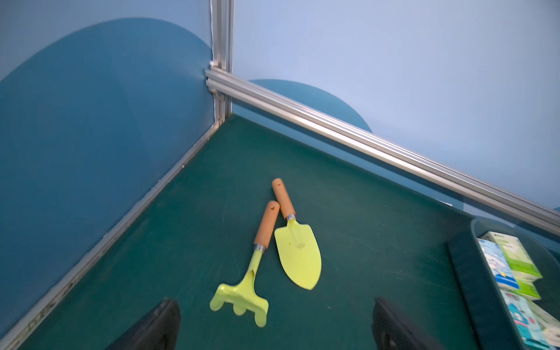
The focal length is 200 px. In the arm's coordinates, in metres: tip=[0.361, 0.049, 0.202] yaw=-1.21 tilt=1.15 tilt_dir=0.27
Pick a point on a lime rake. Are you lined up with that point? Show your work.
Lime rake: at (241, 299)
Going straight down, the gripper lands at: (243, 333)
Error right in the picture ≈ -0.006 m
Error up in the picture ≈ 0.033 m
Picture right, in the arm's axes = (cos(yaw), sin(yaw)) = (cos(-1.21), sin(-1.21)) = (0.353, -0.936)
Picture up, in the arm's axes = (-sin(yaw), cos(yaw)) = (0.936, 0.353)
Move = error right · picture right + error up · picture up = -0.006 · (0.353, -0.936) + 0.033 · (0.936, 0.353) = (0.029, 0.017) m
Target = tip + move = (0.361, 0.049) + (0.029, 0.017) = (0.390, 0.066) m
Length of the move = √(0.029² + 0.017²) = 0.034 m
Lined up (within 0.02 m)? 0.034 ≥ 0.02, so no
